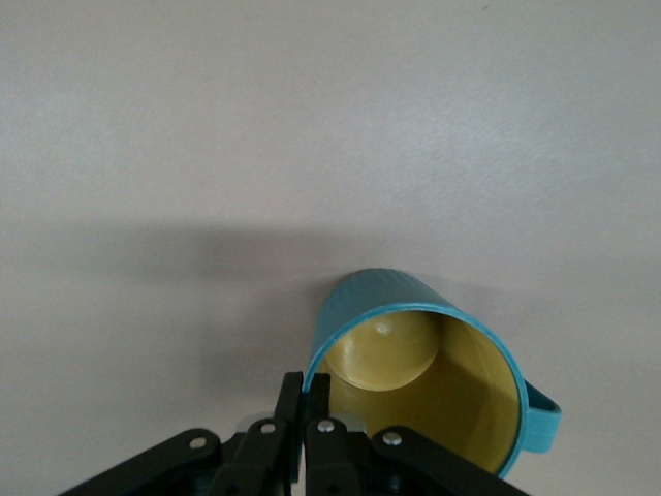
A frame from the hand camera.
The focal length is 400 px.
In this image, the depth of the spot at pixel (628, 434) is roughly nine inches.
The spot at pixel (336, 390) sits nine inches from the camera.
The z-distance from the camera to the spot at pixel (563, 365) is nine inches.
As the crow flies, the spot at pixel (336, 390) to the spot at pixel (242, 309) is three inches.
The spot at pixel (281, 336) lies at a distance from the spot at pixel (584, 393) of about seven inches.
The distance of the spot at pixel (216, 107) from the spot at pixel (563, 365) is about ten inches.
